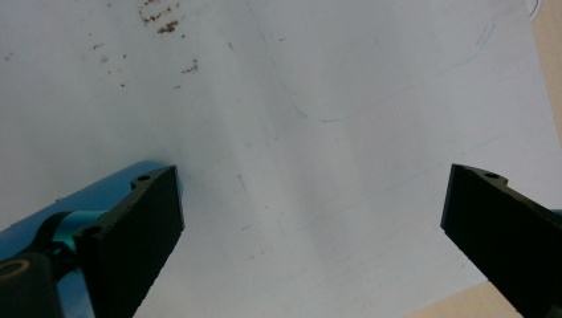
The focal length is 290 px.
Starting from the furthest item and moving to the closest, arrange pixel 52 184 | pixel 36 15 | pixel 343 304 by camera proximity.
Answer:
pixel 343 304
pixel 52 184
pixel 36 15

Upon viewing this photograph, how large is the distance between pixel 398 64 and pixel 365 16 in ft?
0.15

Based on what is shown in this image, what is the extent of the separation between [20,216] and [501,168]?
0.41m

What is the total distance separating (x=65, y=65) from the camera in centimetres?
21.8

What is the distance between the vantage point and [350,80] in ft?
0.76

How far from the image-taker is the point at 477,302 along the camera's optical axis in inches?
10.83

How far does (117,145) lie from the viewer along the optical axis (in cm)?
23.0

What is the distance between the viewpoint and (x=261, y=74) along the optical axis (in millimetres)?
227

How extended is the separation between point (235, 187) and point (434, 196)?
174mm

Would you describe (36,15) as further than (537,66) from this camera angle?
No

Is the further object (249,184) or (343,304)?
(343,304)

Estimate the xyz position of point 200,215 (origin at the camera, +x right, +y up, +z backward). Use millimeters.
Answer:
(-67, -48, -244)

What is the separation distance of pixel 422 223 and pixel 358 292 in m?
0.09

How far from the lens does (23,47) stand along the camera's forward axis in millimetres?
214

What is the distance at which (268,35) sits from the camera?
0.22 m

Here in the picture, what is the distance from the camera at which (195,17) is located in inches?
8.54

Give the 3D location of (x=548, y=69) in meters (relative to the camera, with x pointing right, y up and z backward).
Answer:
(0.224, 0.074, -0.240)
